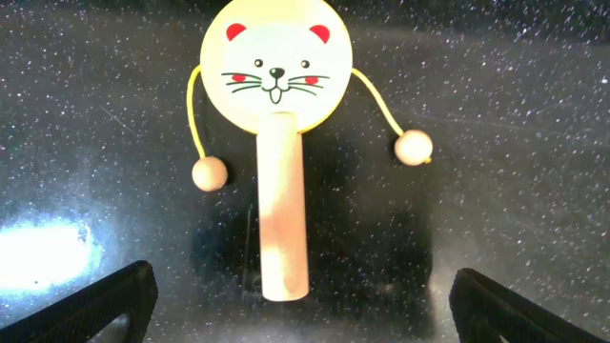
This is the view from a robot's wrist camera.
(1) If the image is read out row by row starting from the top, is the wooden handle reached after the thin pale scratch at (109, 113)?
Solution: yes
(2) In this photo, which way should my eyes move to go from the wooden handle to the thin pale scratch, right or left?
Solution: left
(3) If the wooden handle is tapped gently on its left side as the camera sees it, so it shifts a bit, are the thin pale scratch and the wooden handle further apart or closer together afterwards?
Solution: further apart
